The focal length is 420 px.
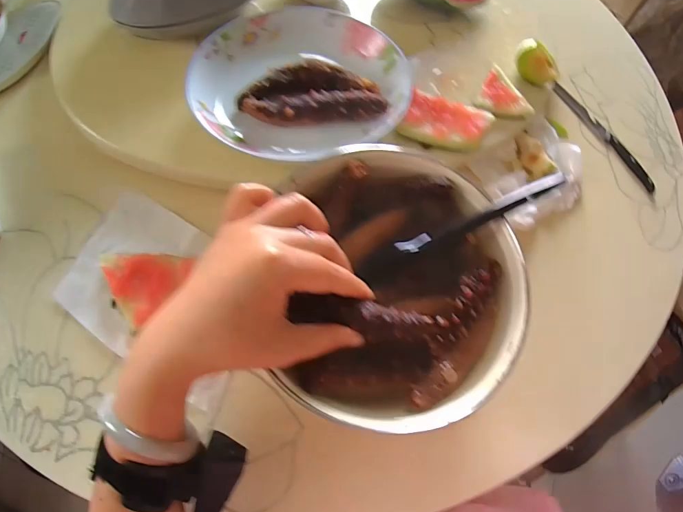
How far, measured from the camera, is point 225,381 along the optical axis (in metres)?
0.31

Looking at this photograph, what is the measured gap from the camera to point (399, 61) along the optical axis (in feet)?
1.21

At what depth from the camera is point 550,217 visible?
409mm

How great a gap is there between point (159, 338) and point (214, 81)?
0.24 m

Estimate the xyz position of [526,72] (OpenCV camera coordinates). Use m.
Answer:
(0.203, -0.221, 0.426)

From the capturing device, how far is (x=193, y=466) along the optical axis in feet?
0.78

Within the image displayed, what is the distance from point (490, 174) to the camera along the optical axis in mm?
418

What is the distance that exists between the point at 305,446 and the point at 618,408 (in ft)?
2.08

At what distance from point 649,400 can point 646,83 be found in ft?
2.04

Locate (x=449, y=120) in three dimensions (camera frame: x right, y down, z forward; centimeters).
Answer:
(9.6, -12.9, 37.1)

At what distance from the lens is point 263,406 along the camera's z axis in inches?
12.28

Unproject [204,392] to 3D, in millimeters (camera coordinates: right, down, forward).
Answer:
(-111, 102, 307)

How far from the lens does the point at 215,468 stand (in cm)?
24.7

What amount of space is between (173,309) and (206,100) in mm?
200

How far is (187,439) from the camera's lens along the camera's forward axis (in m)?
0.24

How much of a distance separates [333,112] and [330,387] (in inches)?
8.73

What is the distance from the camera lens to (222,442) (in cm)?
25.6
